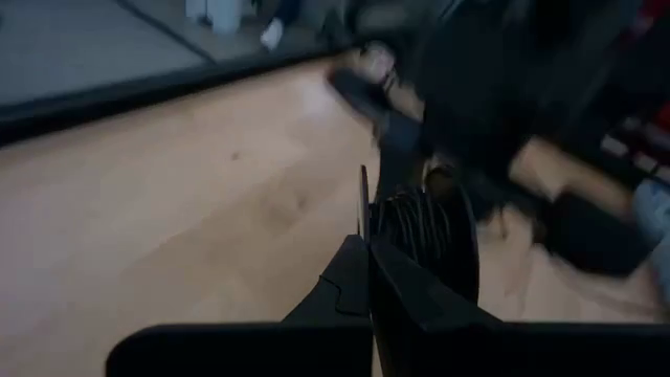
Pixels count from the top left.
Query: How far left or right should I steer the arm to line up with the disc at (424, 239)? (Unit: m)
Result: right: 0.022 m
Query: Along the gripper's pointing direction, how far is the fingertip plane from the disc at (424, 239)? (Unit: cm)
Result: 1.5 cm
